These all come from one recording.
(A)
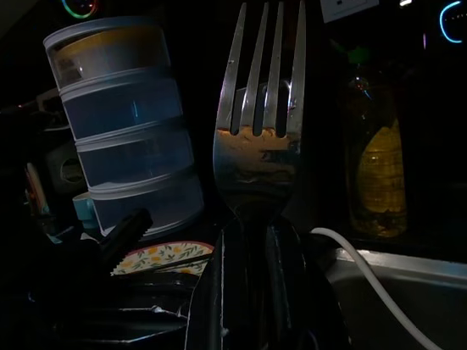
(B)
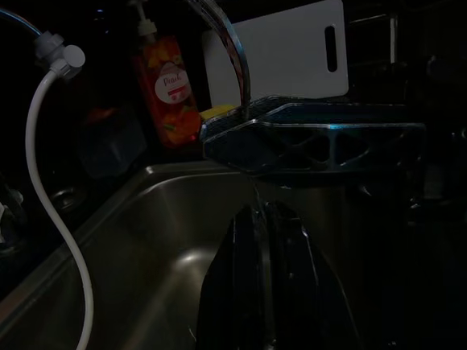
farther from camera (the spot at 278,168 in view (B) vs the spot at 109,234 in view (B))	The spot at 109,234 in view (B)
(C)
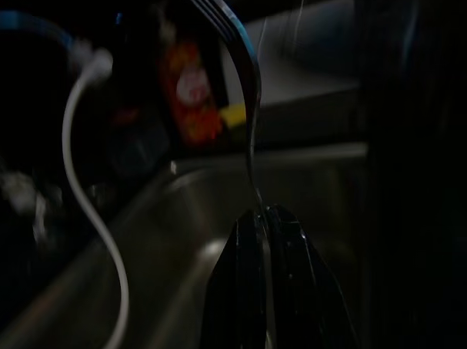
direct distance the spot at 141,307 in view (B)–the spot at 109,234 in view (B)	14.0cm
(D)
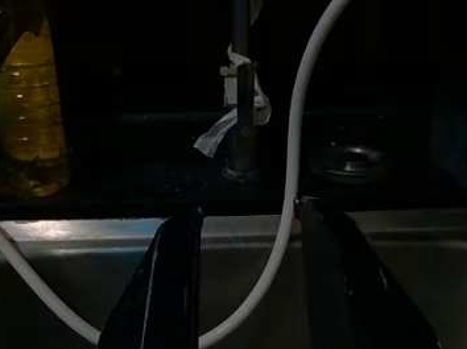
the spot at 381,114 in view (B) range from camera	11.1cm
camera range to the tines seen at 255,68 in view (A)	10.9cm
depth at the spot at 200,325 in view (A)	6.7cm
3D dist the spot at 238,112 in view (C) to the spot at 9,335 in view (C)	54.9cm
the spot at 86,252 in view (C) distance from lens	46.3cm
